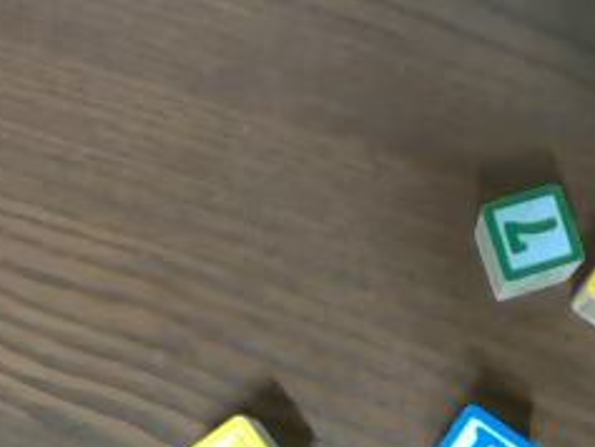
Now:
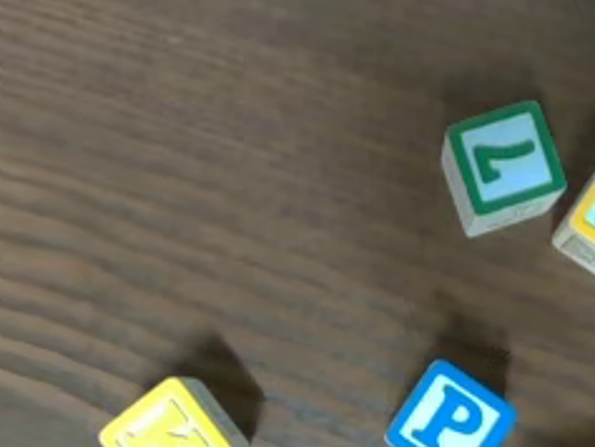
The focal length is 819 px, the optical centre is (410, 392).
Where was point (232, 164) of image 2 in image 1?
[292, 234]
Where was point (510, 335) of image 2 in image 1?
[534, 387]
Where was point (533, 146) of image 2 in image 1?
[555, 223]
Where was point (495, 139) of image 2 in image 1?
[523, 216]
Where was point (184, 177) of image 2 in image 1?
[251, 244]
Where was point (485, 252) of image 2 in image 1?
[513, 313]
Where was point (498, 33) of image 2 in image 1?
[525, 127]
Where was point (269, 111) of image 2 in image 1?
[326, 190]
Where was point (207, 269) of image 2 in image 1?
[268, 325]
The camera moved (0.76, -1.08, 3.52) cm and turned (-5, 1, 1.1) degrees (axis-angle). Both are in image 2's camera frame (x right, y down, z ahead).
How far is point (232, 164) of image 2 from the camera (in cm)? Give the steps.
Same point in image 1: (292, 234)
Lens distortion: small
With the camera's turn undone = (292, 234) rotated by (5, -1, -1.1) degrees = (271, 160)
Parallax in x = 271 - 232 = 39 px
Pixels from centre = 271 - 410 = -139 px
Depth = (focal length · move right - pixels from centre · move ahead) / parallax = (819 · 0.76 - (-139) · 3.52) / 39 = (622.44 - (-489.28)) / 39 = 1111.72 / 39 = 28.5 cm
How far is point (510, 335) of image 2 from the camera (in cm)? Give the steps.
Same point in image 1: (534, 387)
Lens distortion: small
With the camera's turn undone = (534, 387) rotated by (5, -1, -1.1) degrees = (519, 313)
Parallax in y = 313 - 335 = -22 px
Pixels from centre = 313 - 392 = -79 px
Depth = (focal length · move down - pixels from centre · move ahead) / parallax = (819 · (-1.08) - (-79) · 3.52) / (-22) = (-884.52 - (-278.08)) / (-22) = -606.44 / (-22) = 27.6 cm
